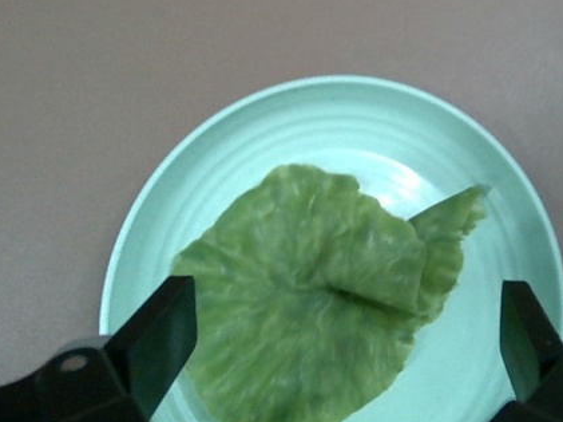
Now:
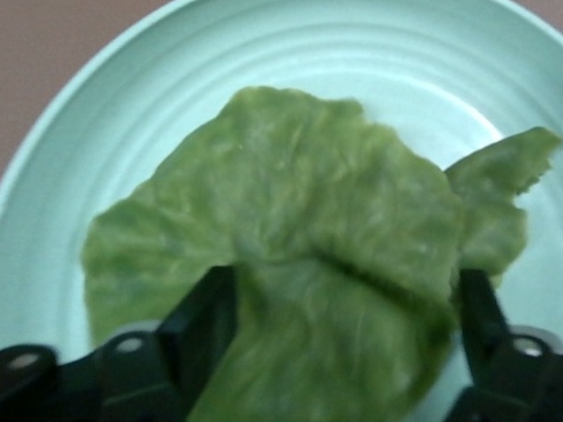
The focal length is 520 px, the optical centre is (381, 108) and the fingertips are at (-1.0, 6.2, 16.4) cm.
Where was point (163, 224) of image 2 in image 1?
[222, 259]
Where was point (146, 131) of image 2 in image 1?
[201, 194]
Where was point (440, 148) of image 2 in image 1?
[404, 204]
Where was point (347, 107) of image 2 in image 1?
[346, 182]
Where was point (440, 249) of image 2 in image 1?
[410, 278]
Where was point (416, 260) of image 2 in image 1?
[395, 287]
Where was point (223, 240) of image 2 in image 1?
[263, 273]
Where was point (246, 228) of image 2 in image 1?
[280, 266]
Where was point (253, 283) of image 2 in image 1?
[282, 302]
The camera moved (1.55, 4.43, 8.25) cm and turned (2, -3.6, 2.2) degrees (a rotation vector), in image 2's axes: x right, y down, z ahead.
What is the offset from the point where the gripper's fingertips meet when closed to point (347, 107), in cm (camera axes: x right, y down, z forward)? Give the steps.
Match in image 1: (346, 182)
Lens distortion: small
With the camera's turn undone = (346, 182) rotated by (-2, 3.6, -2.2) degrees = (382, 201)
Disparity in y = 201 − 107 = 94 px
Pixels from centre = 201 − 108 = 93 px
Depth = (focal length × move down − pixels from centre × move ahead) ÷ disparity = (520 × 4.43 − 93 × 8.25) ÷ 94 = (2303.6 − 767.25) ÷ 94 = 1536.35 ÷ 94 = 16.3 cm
Right of the camera = (x − centre x) × depth ÷ focal length = (347 − 381) × 16.3 ÷ 520 = -1.1 cm
Down from the camera = (y − centre y) × depth ÷ focal length = (107 − 108) × 16.3 ÷ 520 = 0.0 cm
From the fingertips = (right, down, depth) − fingertips = (-1.1, 0.0, 16.3) − (-1.0, 6.2, 16.4) = (-0.1, -6.2, -0.1) cm
If I closed now, would that point be between the fingertips? no
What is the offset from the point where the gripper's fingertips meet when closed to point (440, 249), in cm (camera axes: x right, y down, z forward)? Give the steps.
Match in image 1: (410, 278)
Lens distortion: small
With the camera's turn undone = (410, 278) rotated by (-2, 3.6, -2.2) degrees = (450, 298)
Disparity in y = 298 − 249 = 49 px
Pixels from centre = 298 − 108 = 190 px
Depth = (focal length × move down − pixels from centre × move ahead) ÷ disparity = (520 × 4.43 − 190 × 8.25) ÷ 49 = (2303.6 − 1567.5) ÷ 49 = 736.1 ÷ 49 = 15.0 cm
Right of the camera = (x − centre x) × depth ÷ focal length = (440 − 381) × 15.0 ÷ 520 = 1.7 cm
Down from the camera = (y − centre y) × depth ÷ focal length = (249 − 108) × 15.0 ÷ 520 = 4.1 cm
From the fingertips = (right, down, depth) − fingertips = (1.7, 4.1, 15.0) − (-1.0, 6.2, 16.4) = (2.7, -2.1, -1.4) cm
If I closed now, would that point be between the fingertips? no
